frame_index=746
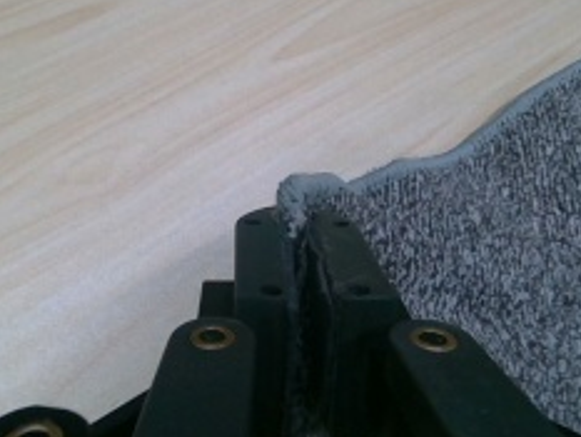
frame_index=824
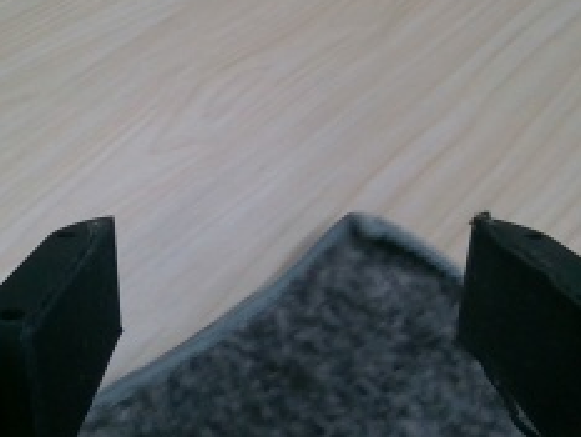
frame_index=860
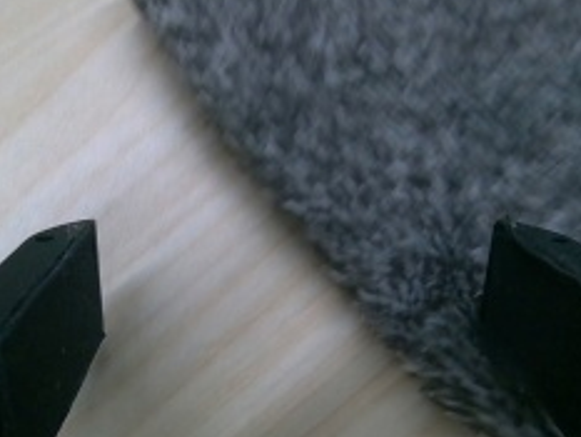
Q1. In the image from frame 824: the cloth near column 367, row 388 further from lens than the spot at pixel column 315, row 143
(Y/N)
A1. N

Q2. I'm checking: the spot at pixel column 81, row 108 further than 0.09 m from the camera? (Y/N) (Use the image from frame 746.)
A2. Y

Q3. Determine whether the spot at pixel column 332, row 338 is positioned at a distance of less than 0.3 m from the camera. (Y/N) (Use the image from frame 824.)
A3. Y

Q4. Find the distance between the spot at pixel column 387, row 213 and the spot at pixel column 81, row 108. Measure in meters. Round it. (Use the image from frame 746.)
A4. The vector from the spot at pixel column 387, row 213 to the spot at pixel column 81, row 108 has a length of 0.10 m.

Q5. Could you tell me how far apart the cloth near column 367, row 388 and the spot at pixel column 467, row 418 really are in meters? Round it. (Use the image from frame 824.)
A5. In the real scene, the cloth near column 367, row 388 and the spot at pixel column 467, row 418 are separated by 0.03 m, point to point.

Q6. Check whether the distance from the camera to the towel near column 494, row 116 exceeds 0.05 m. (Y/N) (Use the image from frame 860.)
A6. Y

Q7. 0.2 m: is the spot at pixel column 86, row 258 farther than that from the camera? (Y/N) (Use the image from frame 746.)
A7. N

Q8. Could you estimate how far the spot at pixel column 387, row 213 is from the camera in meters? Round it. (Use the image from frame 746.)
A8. As far as I can tell, the spot at pixel column 387, row 213 is 0.16 m from the camera.

